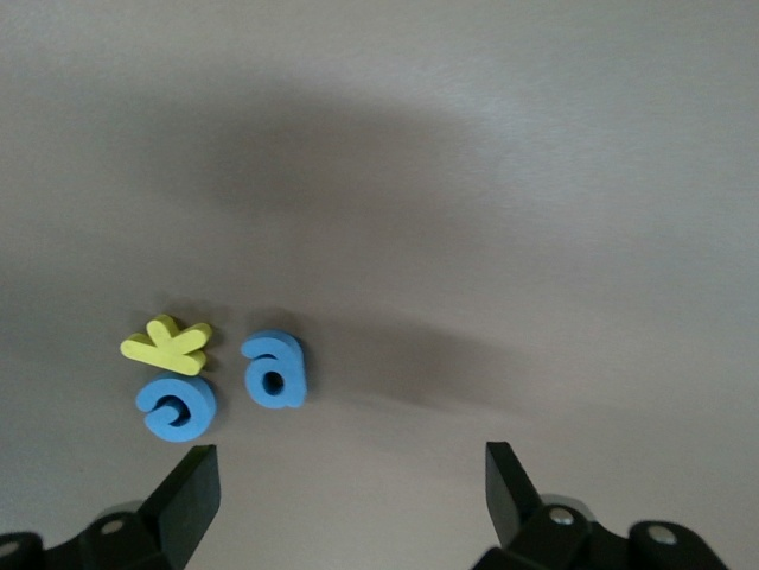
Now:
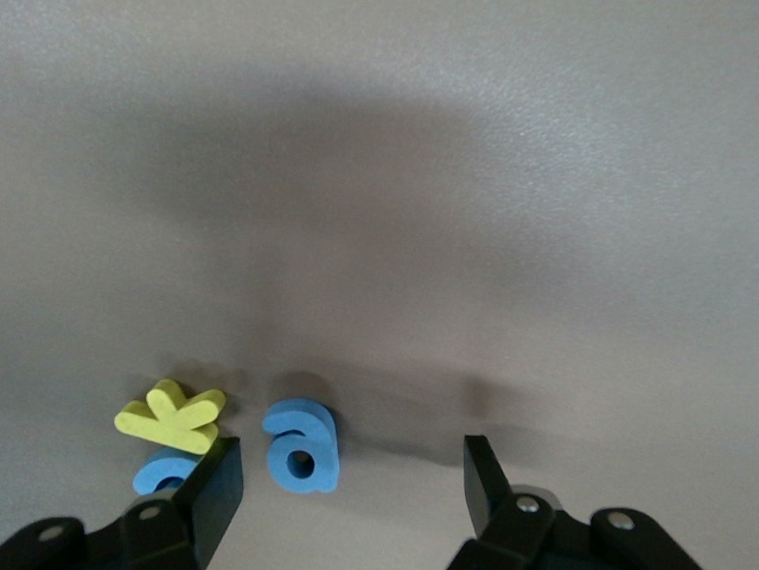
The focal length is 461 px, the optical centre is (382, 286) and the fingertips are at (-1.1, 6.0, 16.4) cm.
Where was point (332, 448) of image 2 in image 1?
[300, 370]
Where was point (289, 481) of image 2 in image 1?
[263, 397]
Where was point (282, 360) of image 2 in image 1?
[262, 300]
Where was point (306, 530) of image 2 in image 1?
[279, 442]
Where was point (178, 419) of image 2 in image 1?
[173, 346]
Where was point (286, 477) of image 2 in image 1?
[260, 394]
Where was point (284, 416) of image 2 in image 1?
[258, 342]
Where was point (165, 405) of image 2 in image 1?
[162, 333]
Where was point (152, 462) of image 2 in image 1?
[151, 383]
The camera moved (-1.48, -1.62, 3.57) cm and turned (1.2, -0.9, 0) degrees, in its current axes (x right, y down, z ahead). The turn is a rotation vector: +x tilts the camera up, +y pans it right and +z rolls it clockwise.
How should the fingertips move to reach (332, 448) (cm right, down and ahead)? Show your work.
Match in image 1: (300, 370)
Lens distortion: small
Corrected for the turn = (300, 370) rotated by (-1.2, 0.9, 0) degrees = (307, 380)
Shift in y = 380 - 448 = -68 px
Pixels from centre = 380 - 286 = 94 px
Depth = (focal length * move down - pixels from centre * move ahead) / shift = (461 * (-1.62) - 94 * 3.57) / (-68) = (-746.82 - 335.58) / (-68) = -1082.4 / (-68) = 15.9 cm
Right of the camera = (x - centre x) * depth / focal length = (332 - 382) * 15.9 / 461 = -1.7 cm
Down from the camera = (y - centre y) * depth / focal length = (448 - 286) * 15.9 / 461 = 5.6 cm
From the fingertips = (right, down, depth) - fingertips = (-1.7, 5.6, 15.9) - (-1.1, 6.0, 16.4) = (-0.6, -0.4, -0.5) cm
If I closed now, would that point be between the fingertips? yes
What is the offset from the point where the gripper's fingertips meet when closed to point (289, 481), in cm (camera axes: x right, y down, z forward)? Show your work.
Match in image 1: (263, 397)
Lens distortion: small
Corrected for the turn = (263, 397) rotated by (-1.2, 0.9, 0) degrees = (270, 407)
Shift in y = 407 - 481 = -74 px
Pixels from centre = 407 - 286 = 121 px
Depth = (focal length * move down - pixels from centre * move ahead) / shift = (461 * (-1.62) - 121 * 3.57) / (-74) = (-746.82 - 431.97) / (-74) = -1178.79 / (-74) = 15.9 cm
Right of the camera = (x - centre x) * depth / focal length = (289 - 382) * 15.9 / 461 = -3.2 cm
Down from the camera = (y - centre y) * depth / focal length = (481 - 286) * 15.9 / 461 = 6.7 cm
From the fingertips = (right, down, depth) - fingertips = (-3.2, 6.7, 15.9) - (-1.1, 6.0, 16.4) = (-2.1, 0.7, -0.5) cm
If I closed now, would that point be between the fingertips? maybe
